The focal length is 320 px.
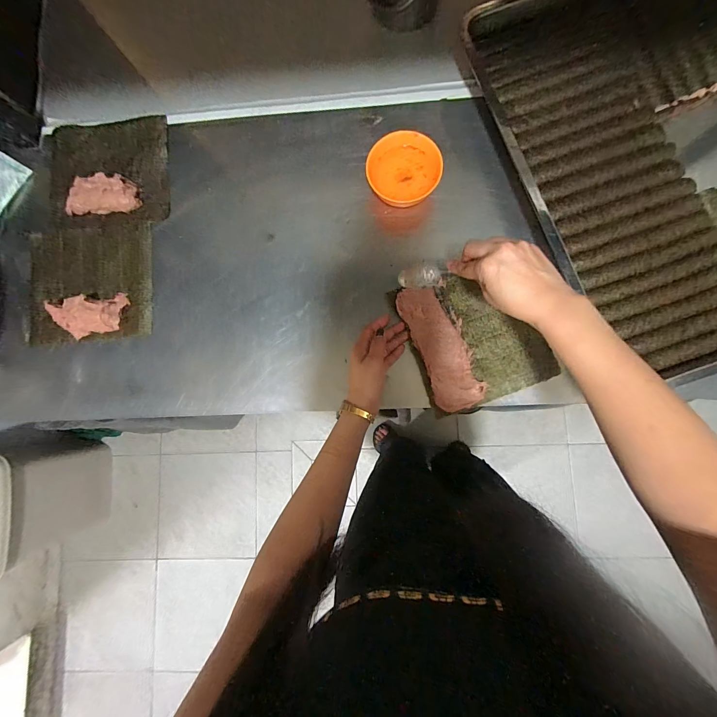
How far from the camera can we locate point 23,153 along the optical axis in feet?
1.743

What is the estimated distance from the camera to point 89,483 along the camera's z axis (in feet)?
4.168

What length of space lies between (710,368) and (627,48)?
18.74 inches

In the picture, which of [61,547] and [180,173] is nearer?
[180,173]

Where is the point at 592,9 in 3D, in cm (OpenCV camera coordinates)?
(34.5, -51.6, 48.0)

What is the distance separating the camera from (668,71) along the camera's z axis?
468 millimetres

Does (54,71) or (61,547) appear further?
(61,547)

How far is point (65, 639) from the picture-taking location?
1.217 meters

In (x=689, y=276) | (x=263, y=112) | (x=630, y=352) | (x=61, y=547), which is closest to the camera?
(x=630, y=352)

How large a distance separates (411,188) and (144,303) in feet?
1.472

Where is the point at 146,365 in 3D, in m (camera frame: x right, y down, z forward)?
(-0.330, 0.010, 0.506)

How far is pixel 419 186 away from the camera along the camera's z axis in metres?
0.484

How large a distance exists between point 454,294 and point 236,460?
1143 mm

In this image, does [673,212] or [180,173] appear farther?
[180,173]

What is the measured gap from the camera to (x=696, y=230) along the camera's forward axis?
43.9 cm

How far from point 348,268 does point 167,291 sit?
28.5cm

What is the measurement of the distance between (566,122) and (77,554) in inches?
74.27

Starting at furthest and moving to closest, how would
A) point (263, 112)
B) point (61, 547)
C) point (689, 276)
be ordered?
point (61, 547) → point (263, 112) → point (689, 276)

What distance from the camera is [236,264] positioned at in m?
0.506

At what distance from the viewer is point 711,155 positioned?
531 millimetres

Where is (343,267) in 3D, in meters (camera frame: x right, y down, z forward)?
(-0.022, -0.137, 0.489)

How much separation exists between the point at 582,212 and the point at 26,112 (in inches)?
34.85

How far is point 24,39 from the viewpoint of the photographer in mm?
520
